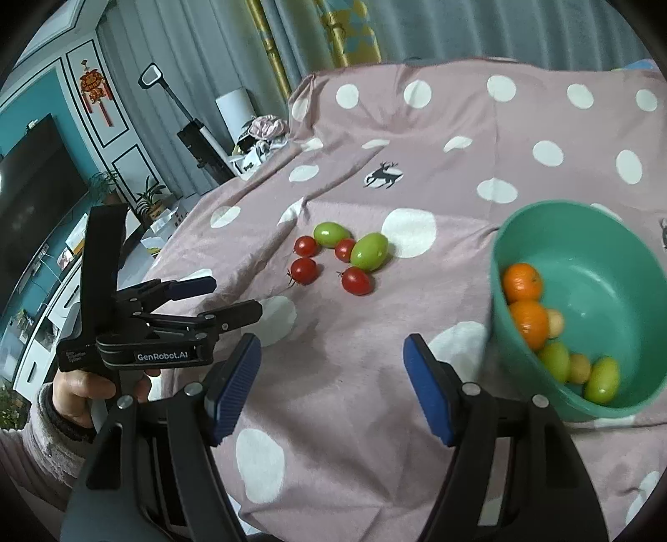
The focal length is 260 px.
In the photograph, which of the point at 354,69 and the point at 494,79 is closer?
the point at 494,79

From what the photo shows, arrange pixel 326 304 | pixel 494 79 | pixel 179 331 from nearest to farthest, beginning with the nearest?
pixel 179 331 < pixel 326 304 < pixel 494 79

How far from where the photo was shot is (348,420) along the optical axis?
17.7 cm

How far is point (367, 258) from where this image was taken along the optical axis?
270 millimetres

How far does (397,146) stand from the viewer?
0.51 meters

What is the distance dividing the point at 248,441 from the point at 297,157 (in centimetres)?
60.9

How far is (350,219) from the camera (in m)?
0.34

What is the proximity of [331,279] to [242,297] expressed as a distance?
11.4 centimetres

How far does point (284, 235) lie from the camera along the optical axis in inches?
13.87

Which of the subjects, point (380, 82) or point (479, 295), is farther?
point (380, 82)

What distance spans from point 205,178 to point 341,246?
75.19 inches

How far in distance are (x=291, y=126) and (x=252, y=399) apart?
70.5cm

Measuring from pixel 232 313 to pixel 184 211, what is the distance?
1.10 metres

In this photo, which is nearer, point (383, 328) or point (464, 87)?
point (383, 328)

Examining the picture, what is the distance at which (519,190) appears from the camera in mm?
307

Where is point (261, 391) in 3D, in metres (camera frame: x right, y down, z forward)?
(-0.070, 0.112, 0.217)

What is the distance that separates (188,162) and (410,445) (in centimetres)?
221.4

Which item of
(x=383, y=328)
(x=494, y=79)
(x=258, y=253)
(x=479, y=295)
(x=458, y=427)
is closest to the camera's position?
(x=458, y=427)

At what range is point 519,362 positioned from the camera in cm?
12.1

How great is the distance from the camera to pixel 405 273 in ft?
0.89

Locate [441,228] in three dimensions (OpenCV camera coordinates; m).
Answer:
(0.123, -0.052, 0.277)

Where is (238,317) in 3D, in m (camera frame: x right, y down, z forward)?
(-0.071, 0.033, 0.176)

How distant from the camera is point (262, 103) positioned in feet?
3.58
